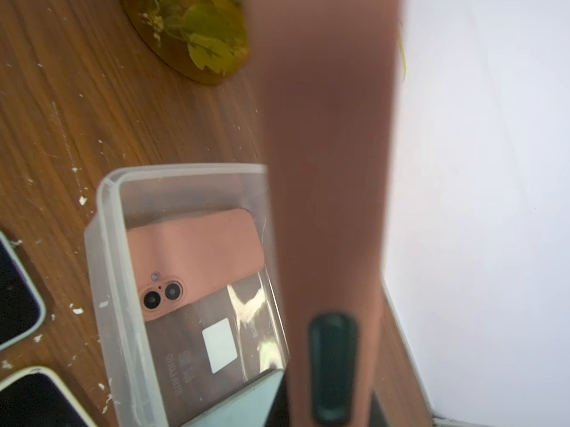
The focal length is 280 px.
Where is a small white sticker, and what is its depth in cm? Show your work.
Position in the image: (218, 343)
Edge pixels: (215, 324), (225, 365)
Apparent size = sqrt((225 - 215)^2 + (365 - 324)^2) = 42 px
Physical size: about 4.4 cm
Depth = focal length * physical size / apparent size = 280 * 4.4 / 42 = 29.3 cm
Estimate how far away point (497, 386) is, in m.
0.546
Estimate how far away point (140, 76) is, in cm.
32.7
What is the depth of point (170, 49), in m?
0.327
